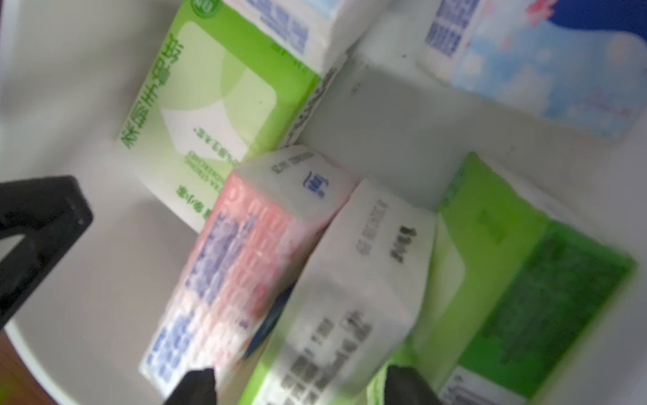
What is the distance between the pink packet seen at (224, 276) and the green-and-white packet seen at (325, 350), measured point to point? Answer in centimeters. about 3.2 cm
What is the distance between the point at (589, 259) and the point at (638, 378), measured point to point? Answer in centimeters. about 2.3 cm
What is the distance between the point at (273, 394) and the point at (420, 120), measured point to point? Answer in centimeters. about 9.3 cm
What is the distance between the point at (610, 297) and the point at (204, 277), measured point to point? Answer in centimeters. about 9.4 cm
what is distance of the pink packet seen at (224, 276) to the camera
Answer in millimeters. about 111 mm
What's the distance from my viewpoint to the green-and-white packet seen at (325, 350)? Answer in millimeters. about 101 mm
